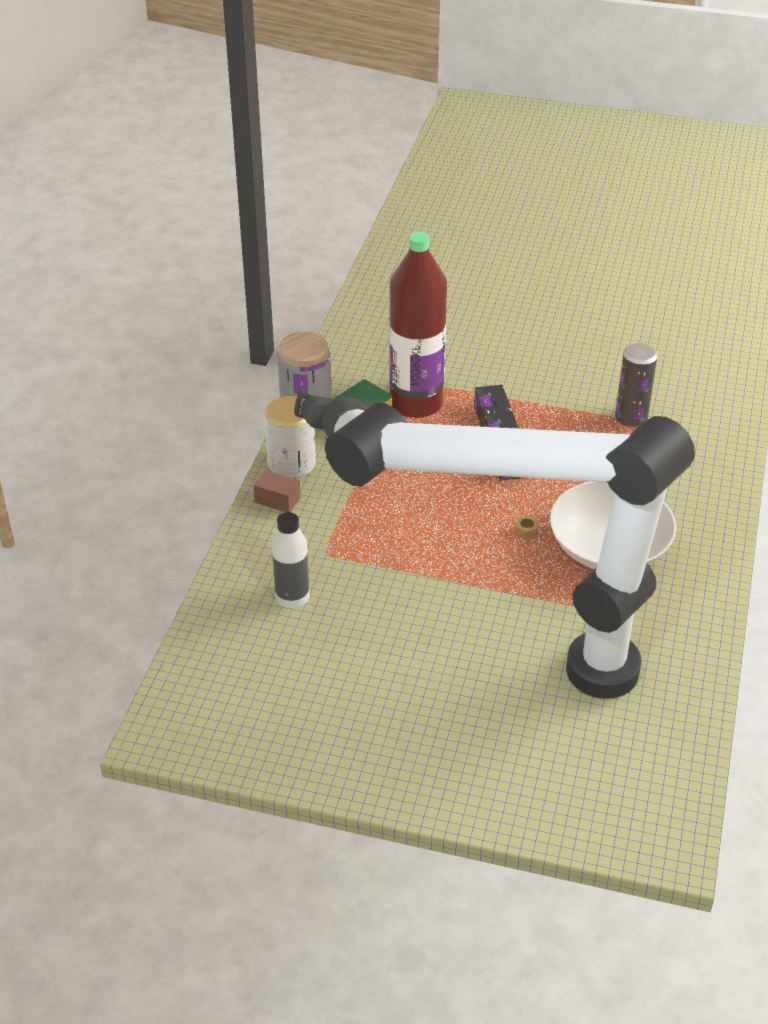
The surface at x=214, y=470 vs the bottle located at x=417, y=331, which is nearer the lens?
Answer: the bottle located at x=417, y=331
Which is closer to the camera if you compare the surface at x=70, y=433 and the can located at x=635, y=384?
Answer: the can located at x=635, y=384
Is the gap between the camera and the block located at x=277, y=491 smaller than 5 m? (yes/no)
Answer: yes
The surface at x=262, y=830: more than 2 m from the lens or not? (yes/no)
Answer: yes
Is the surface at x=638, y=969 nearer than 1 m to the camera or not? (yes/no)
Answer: no
